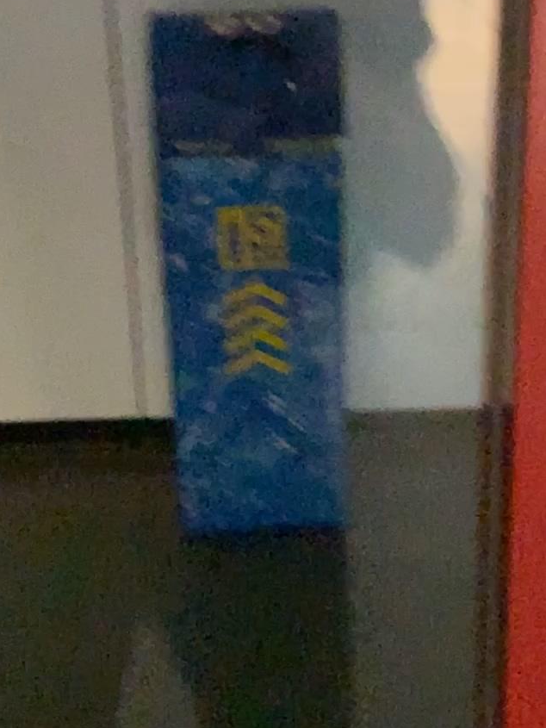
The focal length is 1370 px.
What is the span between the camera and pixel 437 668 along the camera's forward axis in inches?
100

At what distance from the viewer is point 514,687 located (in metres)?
0.45

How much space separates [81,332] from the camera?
1.06 metres

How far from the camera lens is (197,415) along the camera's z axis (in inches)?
43.7

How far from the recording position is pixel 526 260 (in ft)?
1.31

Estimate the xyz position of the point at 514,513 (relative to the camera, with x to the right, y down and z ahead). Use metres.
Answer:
(0.08, 0.05, 0.43)

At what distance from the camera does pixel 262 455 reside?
113 cm

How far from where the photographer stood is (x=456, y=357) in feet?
10.8

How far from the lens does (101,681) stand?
253cm

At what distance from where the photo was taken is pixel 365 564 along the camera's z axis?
9.37 ft
